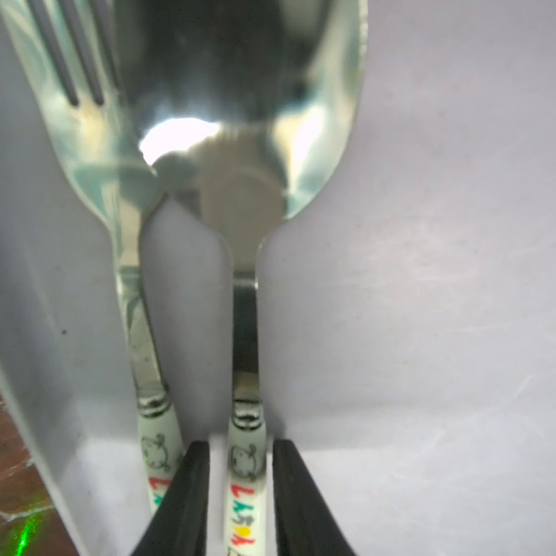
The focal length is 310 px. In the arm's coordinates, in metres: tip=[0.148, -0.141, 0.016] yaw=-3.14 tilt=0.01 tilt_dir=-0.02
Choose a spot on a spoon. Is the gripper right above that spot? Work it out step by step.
Spoon: at (239, 121)
Spot straight below the gripper: (240, 452)
Error right in the image ≈ 0.000 m
Error up in the image ≈ 0.086 m
Image right, in the arm's axes = (cos(yaw), sin(yaw)) = (cos(-3.14), sin(-3.14)) = (-1.000, -0.002)
Image up, in the arm's axes = (-sin(yaw), cos(yaw)) = (0.002, -1.000)
Move = error right × image right + error up × image up = 0.000 × (-1.000, -0.002) + 0.086 × (0.002, -1.000) = (0.000, -0.086) m
Target = tip + move = (0.148, -0.141) + (0.000, -0.086) = (0.148, -0.227) m
Distance to move = √(0.000² + (-0.086)²) = 0.086 m
Lined up (within 0.02 m)? 0.086 ≥ 0.02, so no
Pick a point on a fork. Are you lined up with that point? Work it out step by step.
Fork: at (85, 121)
Spot straight below the gripper: (240, 452)
Error right in the image ≈ -0.029 m
Error up in the image ≈ 0.086 m
Image right, in the arm's axes = (cos(yaw), sin(yaw)) = (cos(-3.14), sin(-3.14)) = (-1.000, -0.002)
Image up, in the arm's axes = (-sin(yaw), cos(yaw)) = (0.002, -1.000)
Move = error right × image right + error up × image up = -0.029 × (-1.000, -0.002) + 0.086 × (0.002, -1.000) = (0.029, -0.086) m
Target = tip + move = (0.148, -0.141) + (0.029, -0.086) = (0.177, -0.227) m
Distance to move = √(0.029² + (-0.086)²) = 0.091 m
Lined up (within 0.02 m)? 0.091 ≥ 0.02, so no
